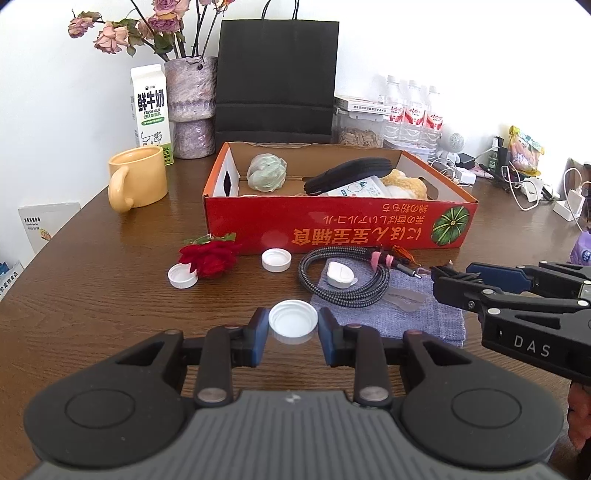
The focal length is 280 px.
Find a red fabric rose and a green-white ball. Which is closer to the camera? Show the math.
Red fabric rose: pixel (209, 258), depth ≈ 23.8 cm
Green-white ball: pixel (267, 171), depth ≈ 41.3 cm
Comparison: 23.8 < 41.3
Closer: red fabric rose
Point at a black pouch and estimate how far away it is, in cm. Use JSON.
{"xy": [349, 177], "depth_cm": 32.4}
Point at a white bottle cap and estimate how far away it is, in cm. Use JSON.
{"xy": [293, 320], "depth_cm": 14.0}
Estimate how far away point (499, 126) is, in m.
0.638
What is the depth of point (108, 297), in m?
0.226
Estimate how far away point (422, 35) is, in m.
0.510
